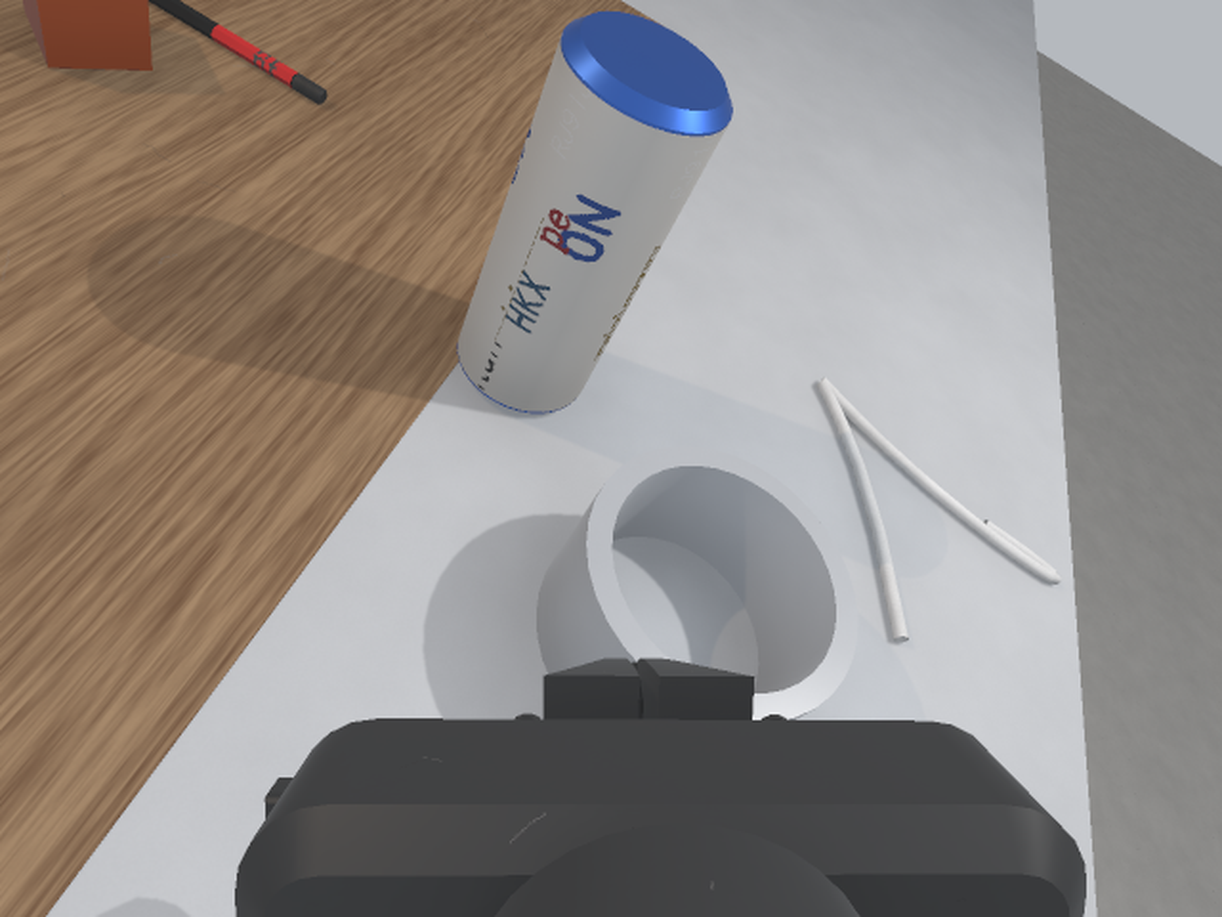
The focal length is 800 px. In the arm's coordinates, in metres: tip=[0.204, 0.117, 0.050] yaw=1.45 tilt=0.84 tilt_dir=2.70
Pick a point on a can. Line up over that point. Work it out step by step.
Can: at (589, 205)
Spot straight below the gripper: (504, 793)
Error right in the picture: about -0.013 m (as if seen from straight overhead; perspective puts the point's pixel right of the landing spot)
Error up in the picture: about 0.137 m
Picture right, in the arm's axes = (cos(yaw), sin(yaw)) = (cos(1.45), sin(1.45)) = (0.121, 0.993)
Picture up, in the arm's axes = (-sin(yaw), cos(yaw)) = (-0.993, 0.121)
Move = error right * picture right + error up * picture up = -0.013 * (0.121, 0.993) + 0.137 * (-0.993, 0.121) = (-0.138, 0.004) m
Goal = tip + move = (0.204, 0.117) + (-0.138, 0.004) = (0.066, 0.121) m
Length of the move = sqrt((-0.138)^2 + 0.004^2) = 0.138 m
Lined up before the move (within 0.02 m)? 0.138 >= 0.02, so no
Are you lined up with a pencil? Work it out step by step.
Pencil: at (243, 48)
Spot straight below the gripper: (504, 793)
Error right in the picture: about -0.147 m
Error up in the picture: about 0.307 m
Picture right, in the arm's axes = (cos(yaw), sin(yaw)) = (cos(1.45), sin(1.45)) = (0.121, 0.993)
Picture up, in the arm's axes = (-sin(yaw), cos(yaw)) = (-0.993, 0.121)
Move = error right * picture right + error up * picture up = -0.147 * (0.121, 0.993) + 0.307 * (-0.993, 0.121) = (-0.323, -0.109) m
Goal = tip + move = (0.204, 0.117) + (-0.323, -0.109) = (-0.119, 0.008) m
Length of the move = sqrt((-0.323)^2 + (-0.109)^2) = 0.341 m
Lined up (within 0.02 m)? 0.341 >= 0.02, so no
